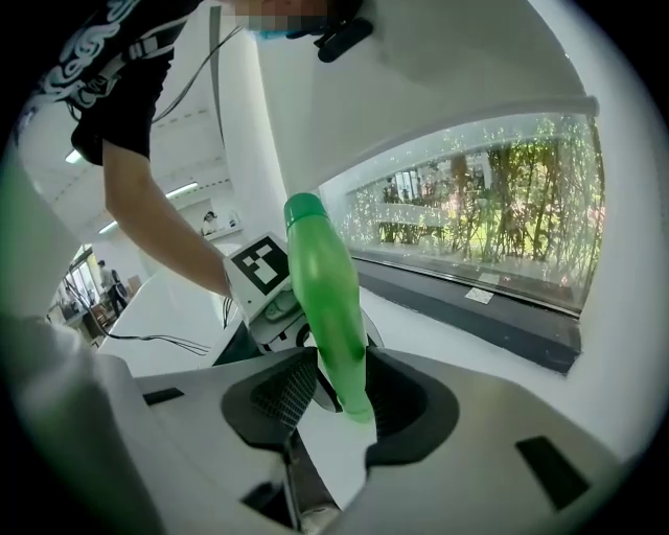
| the surface at x=260, y=242 distance from the surface at x=438, y=339 | 306 millimeters |
| the surface at x=437, y=138 distance from the surface at x=325, y=306 | 431 millimeters |
| the surface at x=471, y=341 distance from the surface at x=450, y=177 | 341 millimeters |
